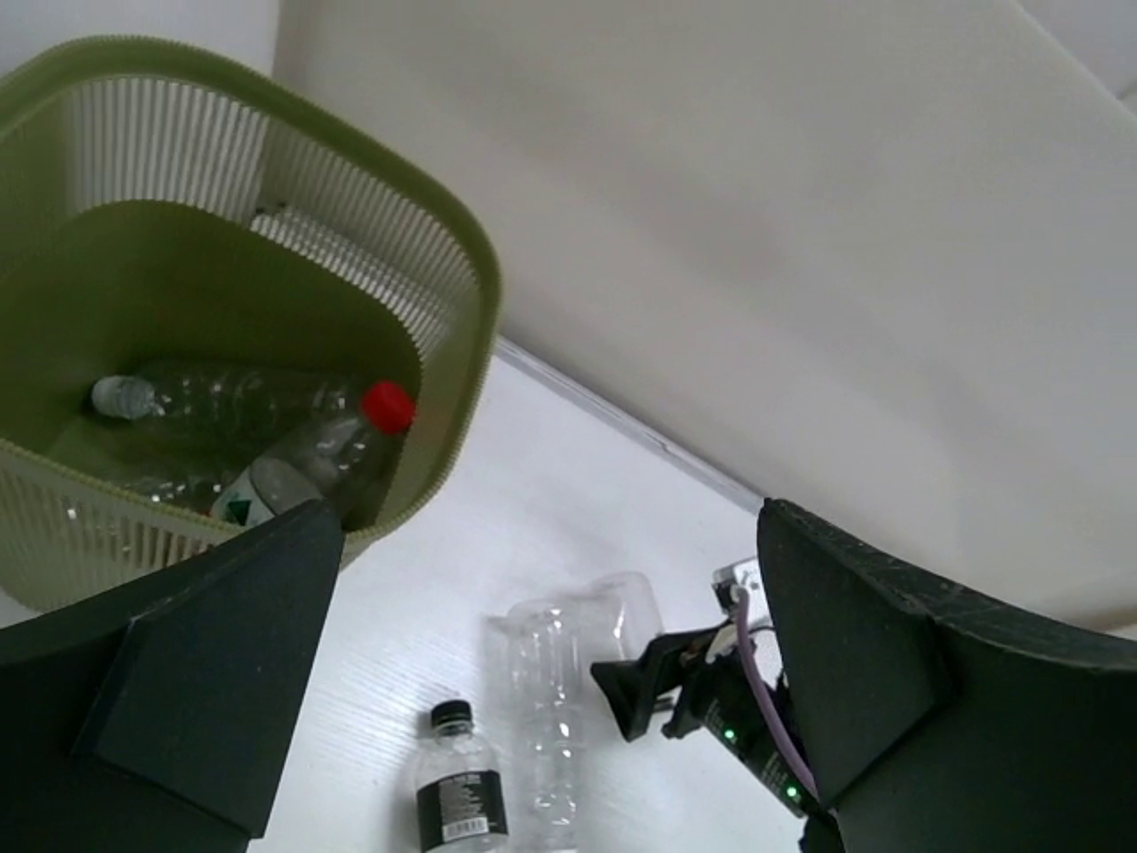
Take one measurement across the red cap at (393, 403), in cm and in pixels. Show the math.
Physical size ~ 2.9 cm
Edges: (373, 424), (405, 392)
Size in pixels = sqrt((405 - 373)**2 + (424 - 392)**2) = 45 px
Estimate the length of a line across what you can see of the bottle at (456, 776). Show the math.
Physical size ~ 6.3 cm
Edges: (414, 781), (499, 773)
Size in pixels = sqrt((499 - 414)**2 + (781 - 773)**2) = 85 px
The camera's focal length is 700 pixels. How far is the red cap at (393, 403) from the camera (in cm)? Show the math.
Distance = focal length * physical size / size in pixels = 700 * 2.9 / 45 = 45.1 cm
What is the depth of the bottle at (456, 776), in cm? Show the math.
Distance = focal length * physical size / size in pixels = 700 * 6.3 / 85 = 51.9 cm
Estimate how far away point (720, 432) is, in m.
0.877
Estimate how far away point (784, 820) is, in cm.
68.0
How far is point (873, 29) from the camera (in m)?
0.521
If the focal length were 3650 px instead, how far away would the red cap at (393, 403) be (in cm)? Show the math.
Distance = focal length * physical size / size in pixels = 3650 * 2.9 / 45 = 235.2 cm
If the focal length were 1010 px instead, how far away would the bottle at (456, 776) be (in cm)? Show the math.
Distance = focal length * physical size / size in pixels = 1010 * 6.3 / 85 = 74.9 cm
